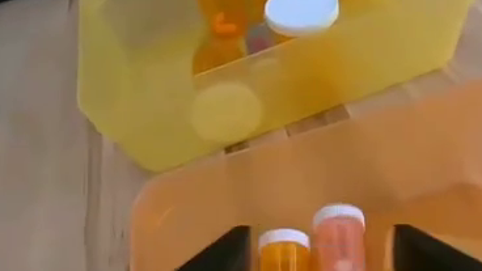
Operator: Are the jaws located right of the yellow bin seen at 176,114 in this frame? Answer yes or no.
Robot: Yes
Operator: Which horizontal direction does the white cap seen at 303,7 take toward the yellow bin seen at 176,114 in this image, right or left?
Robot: Left
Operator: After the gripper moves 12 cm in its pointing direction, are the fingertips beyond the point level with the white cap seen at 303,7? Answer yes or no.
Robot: No
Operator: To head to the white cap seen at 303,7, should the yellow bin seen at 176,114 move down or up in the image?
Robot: Up
